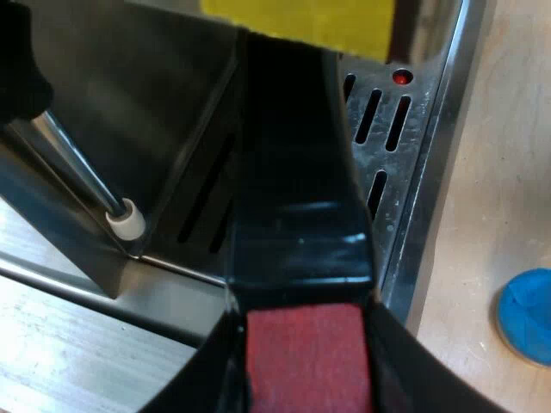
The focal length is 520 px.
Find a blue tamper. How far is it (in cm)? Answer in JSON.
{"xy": [527, 314], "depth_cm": 26.0}
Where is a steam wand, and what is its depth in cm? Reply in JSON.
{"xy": [77, 168], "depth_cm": 17.3}
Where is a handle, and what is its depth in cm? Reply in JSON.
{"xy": [293, 172], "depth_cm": 10.2}
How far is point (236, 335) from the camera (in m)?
0.10
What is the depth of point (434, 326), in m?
0.28
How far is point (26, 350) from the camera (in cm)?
22.9
